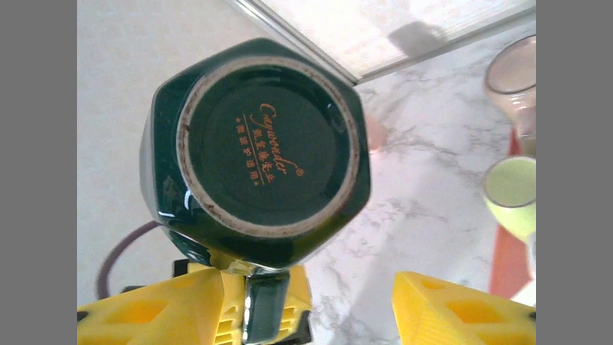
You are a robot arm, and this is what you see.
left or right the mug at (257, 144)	left
